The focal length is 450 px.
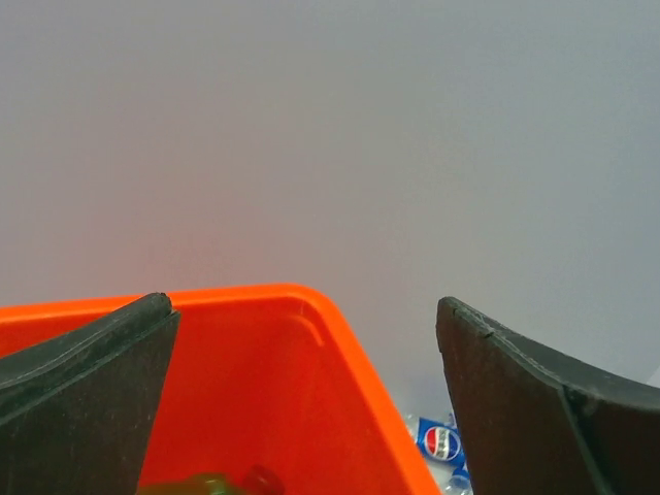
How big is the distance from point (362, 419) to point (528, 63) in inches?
15.26

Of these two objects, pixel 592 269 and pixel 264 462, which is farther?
pixel 592 269

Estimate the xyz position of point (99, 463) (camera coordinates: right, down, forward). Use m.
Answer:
(-0.052, 0.048, 0.097)

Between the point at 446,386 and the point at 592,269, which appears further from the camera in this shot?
the point at 446,386

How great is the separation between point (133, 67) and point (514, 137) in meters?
0.400

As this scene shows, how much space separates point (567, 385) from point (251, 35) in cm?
40.3

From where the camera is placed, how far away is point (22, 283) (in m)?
0.490

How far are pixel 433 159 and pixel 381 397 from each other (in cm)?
28.8

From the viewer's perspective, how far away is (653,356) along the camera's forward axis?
0.789 m

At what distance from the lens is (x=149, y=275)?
515 millimetres

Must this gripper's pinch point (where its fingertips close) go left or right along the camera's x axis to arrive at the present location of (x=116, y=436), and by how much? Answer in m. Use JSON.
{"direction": "left", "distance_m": 0.042}

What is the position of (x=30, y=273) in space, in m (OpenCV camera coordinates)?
(-0.335, 0.029, 0.485)

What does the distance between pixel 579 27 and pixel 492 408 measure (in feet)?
1.591

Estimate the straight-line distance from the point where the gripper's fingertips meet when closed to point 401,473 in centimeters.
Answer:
17.8

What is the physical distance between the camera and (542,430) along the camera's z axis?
0.077 m

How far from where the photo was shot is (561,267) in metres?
0.630

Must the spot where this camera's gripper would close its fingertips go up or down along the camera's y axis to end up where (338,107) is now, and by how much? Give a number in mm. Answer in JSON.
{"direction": "up", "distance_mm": 159}

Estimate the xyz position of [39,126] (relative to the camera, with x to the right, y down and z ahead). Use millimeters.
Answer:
(-270, -113, 405)

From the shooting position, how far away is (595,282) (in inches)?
25.92

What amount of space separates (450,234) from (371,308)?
0.474 ft

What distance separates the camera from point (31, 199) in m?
0.440

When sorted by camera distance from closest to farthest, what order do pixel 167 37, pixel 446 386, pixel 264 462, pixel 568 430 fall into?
pixel 568 430 → pixel 167 37 → pixel 264 462 → pixel 446 386

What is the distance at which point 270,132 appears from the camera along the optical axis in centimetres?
45.2

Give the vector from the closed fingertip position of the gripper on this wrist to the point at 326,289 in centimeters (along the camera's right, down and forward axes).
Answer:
(0.4, 3.5, 42.6)

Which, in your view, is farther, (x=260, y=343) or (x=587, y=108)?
(x=587, y=108)

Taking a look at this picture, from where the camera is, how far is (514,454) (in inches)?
3.48

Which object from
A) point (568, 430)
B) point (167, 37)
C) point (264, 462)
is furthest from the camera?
point (264, 462)
